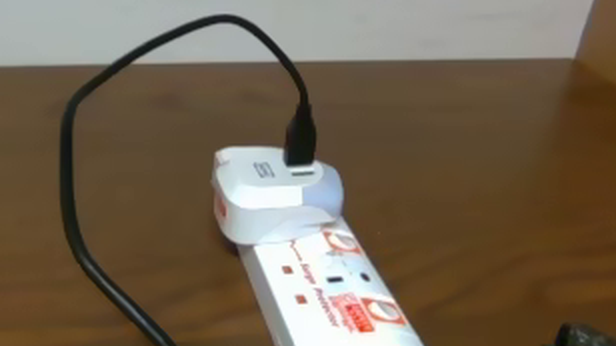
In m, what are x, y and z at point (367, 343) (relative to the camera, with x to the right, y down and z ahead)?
(0.025, 0.077, 0.305)

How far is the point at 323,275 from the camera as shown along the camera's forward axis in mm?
342

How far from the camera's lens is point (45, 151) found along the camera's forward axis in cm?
44.6

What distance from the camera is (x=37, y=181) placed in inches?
16.24

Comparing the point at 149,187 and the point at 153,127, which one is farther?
the point at 153,127

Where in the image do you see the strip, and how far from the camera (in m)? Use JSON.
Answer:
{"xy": [339, 315], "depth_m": 0.319}

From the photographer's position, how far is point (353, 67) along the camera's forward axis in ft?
2.188

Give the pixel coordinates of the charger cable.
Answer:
[113, 285]

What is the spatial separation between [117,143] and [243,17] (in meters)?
0.204

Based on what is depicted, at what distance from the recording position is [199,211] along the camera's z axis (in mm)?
413

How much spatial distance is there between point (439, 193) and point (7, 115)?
334 mm

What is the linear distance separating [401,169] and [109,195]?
0.218 m

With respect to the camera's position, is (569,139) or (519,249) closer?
(519,249)

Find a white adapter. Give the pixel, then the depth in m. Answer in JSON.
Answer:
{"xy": [267, 191], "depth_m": 0.348}

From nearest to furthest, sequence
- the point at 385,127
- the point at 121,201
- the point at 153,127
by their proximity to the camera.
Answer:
the point at 121,201 → the point at 153,127 → the point at 385,127

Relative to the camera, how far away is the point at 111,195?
0.413 metres

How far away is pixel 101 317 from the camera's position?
0.321m

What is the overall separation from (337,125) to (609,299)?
0.235 m

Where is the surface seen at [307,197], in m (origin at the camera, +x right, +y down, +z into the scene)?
(-0.002, 0.013, 0.357)

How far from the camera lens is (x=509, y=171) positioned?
526 mm
